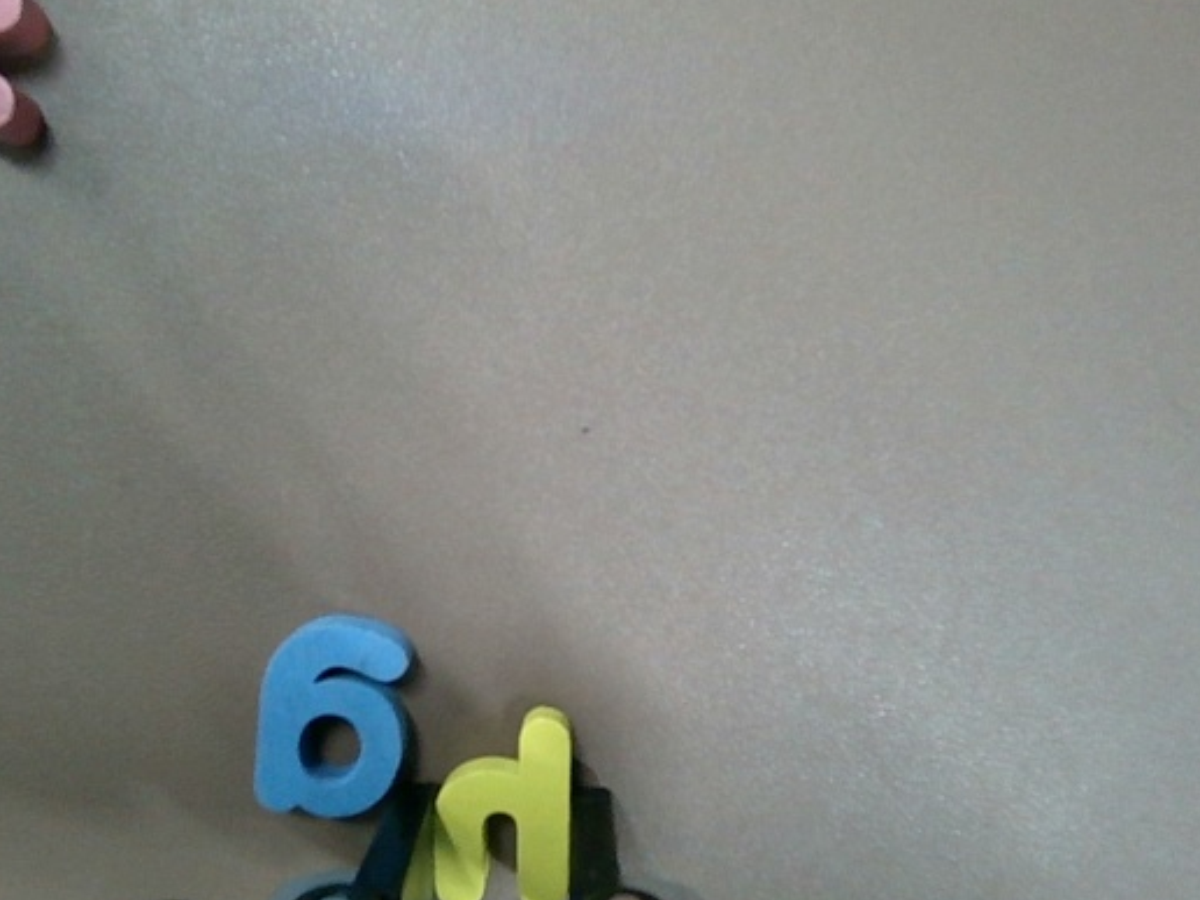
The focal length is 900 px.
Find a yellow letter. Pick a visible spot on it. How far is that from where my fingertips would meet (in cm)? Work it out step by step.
Where the fingertips would meet: pixel (501, 867), depth ~ 16.4 cm
Yellow letter: pixel (529, 789), depth ~ 14.9 cm
Forward = object depth - fingertip depth = 14.9 - 16.4 = -1.5 cm
Right of the fingertips ~ 0.5 cm
Down from the fingertips ~ -1.9 cm
Distance = sqrt(forward**2 + right**2 + down**2) = sqrt((-1.5)**2 + 0.5**2 + (-1.9)**2) = 2.5 cm
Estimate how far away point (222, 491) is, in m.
0.148
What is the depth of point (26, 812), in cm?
15.2
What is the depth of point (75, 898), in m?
0.155
